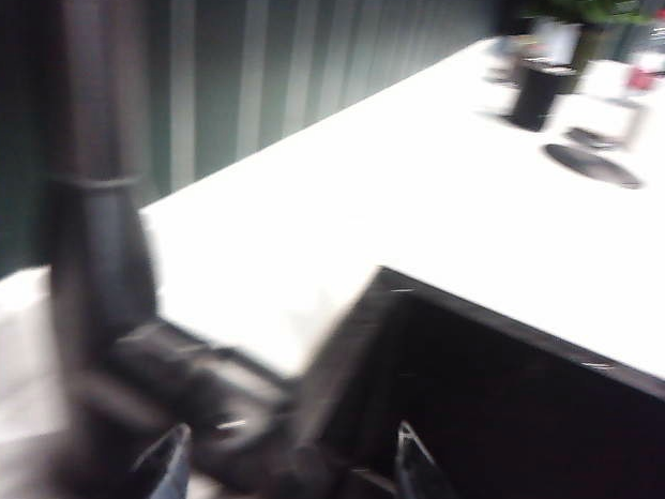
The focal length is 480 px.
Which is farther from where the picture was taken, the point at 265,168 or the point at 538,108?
the point at 538,108

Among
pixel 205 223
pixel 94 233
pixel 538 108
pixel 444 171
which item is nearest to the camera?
pixel 94 233

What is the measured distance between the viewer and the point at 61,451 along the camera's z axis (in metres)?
0.210

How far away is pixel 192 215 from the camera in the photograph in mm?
325

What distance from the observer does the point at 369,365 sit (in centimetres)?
34.5

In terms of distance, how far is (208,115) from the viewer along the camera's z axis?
1.044 feet

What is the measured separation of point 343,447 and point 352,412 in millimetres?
39

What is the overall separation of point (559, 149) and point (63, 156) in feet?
2.669

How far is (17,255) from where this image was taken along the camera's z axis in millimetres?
220

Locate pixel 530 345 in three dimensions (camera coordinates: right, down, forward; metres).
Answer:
(0.142, 0.069, 0.349)

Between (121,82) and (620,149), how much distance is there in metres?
0.926

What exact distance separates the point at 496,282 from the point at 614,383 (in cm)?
11.7

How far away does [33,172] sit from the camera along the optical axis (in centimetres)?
21.3

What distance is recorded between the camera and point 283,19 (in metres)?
0.362

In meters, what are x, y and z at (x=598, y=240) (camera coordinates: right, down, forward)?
(0.292, -0.010, 0.533)

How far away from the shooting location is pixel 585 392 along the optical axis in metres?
0.346

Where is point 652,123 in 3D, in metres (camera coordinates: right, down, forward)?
(0.660, -0.260, 0.997)

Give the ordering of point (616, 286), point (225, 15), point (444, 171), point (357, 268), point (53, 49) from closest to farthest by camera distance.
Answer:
point (53, 49) < point (225, 15) < point (357, 268) < point (616, 286) < point (444, 171)

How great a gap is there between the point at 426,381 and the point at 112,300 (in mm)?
290

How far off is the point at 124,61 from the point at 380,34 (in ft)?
1.625

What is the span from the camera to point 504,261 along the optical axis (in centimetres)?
45.1

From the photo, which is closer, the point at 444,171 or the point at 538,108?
the point at 444,171

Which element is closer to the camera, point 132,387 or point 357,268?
point 132,387
